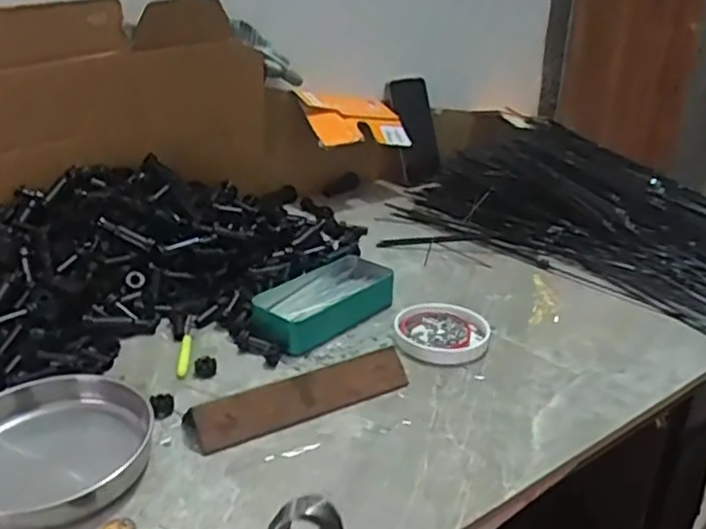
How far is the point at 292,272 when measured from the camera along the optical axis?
78.2 cm

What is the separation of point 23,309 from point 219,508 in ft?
1.036

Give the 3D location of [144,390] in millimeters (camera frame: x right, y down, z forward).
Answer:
(-176, 107, 574)

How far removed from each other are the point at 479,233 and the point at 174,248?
41.1 cm

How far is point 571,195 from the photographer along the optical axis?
953 millimetres

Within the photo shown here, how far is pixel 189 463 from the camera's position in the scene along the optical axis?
1.612 feet

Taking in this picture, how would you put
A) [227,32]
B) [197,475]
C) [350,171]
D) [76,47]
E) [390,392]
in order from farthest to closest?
[350,171] > [227,32] > [76,47] > [390,392] > [197,475]

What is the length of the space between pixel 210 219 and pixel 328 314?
230 millimetres

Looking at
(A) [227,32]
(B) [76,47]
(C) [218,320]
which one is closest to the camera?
(C) [218,320]

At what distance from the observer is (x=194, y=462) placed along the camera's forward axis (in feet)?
1.612

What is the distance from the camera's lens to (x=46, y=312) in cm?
62.9

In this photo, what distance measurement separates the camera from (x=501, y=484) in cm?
48.3

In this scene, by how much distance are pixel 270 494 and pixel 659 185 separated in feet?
2.406

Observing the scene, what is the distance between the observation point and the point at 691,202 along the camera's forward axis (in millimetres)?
920

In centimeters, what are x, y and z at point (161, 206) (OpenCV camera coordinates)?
(-22.2, -6.7, 78.8)

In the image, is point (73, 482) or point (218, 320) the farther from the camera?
point (218, 320)

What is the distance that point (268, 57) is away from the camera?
3.028 feet

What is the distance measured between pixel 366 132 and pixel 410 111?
12.1 centimetres

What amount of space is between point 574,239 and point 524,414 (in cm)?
38.8

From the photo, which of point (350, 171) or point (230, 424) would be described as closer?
point (230, 424)

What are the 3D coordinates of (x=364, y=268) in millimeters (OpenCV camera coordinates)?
(12, 5, 756)

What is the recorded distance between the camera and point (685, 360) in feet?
2.150

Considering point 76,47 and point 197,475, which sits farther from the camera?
point 76,47
